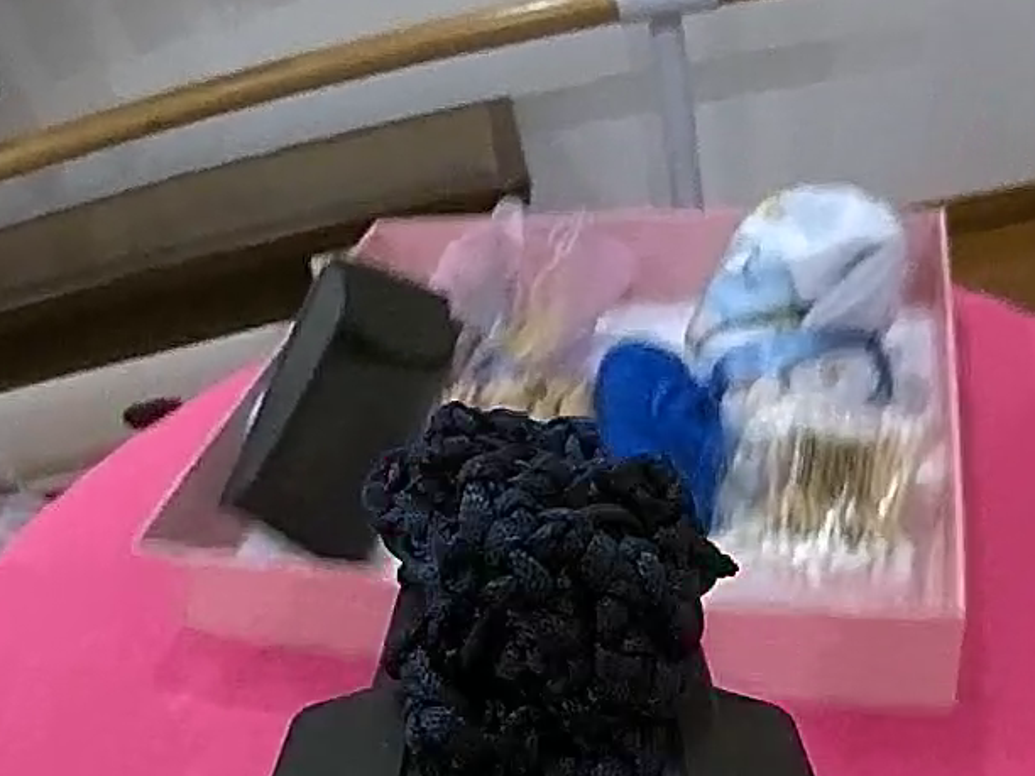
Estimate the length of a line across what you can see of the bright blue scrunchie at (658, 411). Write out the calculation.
Physical size ≈ 6.0 cm
Opposite edges: (597, 365), (721, 470)
Size in pixels = √((721 - 597)² + (470 - 365)²) = 162 px
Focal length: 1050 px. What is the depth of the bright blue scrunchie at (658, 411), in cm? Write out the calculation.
Depth = focal length · physical size / size in pixels = 1050 · 6.0 / 162 = 38.9 cm
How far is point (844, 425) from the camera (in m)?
0.339
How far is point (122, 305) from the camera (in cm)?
136.2
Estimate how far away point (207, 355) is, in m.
1.381
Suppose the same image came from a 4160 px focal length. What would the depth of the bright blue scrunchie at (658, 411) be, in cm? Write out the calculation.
Depth = focal length · physical size / size in pixels = 4160 · 6.0 / 162 = 154.1 cm
